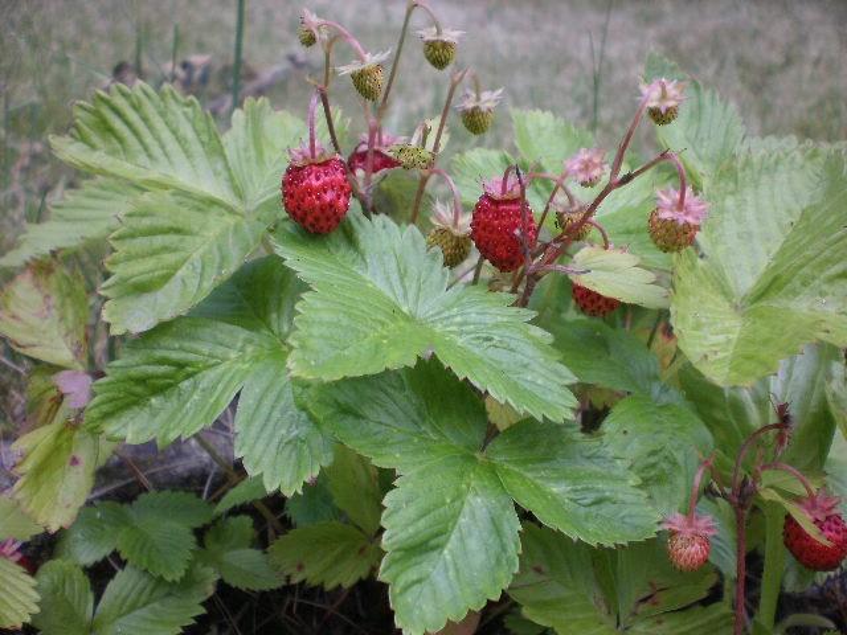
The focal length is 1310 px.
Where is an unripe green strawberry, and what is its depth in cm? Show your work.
Pixel: (675, 220)
Endpoints: (661, 249), (691, 189)
Size in pixels = √((691 − 661)² + (249 − 189)²) = 67 px
True size ≈ 1.2 cm
Depth = focal length × true size ÷ size in pixels = 1310 × 1.2 ÷ 67 = 23.5 cm
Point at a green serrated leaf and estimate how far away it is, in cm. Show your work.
Pixel: (412, 316)
Endpoints: (274, 248), (573, 401)
Size in pixels = √((573 − 274)² + (401 − 248)²) = 336 px
True size ≈ 5.6 cm
Depth = focal length × true size ÷ size in pixels = 1310 × 5.6 ÷ 336 = 21.8 cm
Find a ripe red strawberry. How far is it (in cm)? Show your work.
Pixel: (502, 225)
Endpoints: (496, 179), (507, 270)
Size in pixels = √((507 − 496)² + (270 − 179)²) = 92 px
True size ≈ 1.6 cm
Depth = focal length × true size ÷ size in pixels = 1310 × 1.6 ÷ 92 = 22.8 cm
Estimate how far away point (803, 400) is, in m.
0.246
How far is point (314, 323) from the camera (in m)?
0.209
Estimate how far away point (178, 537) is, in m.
0.256
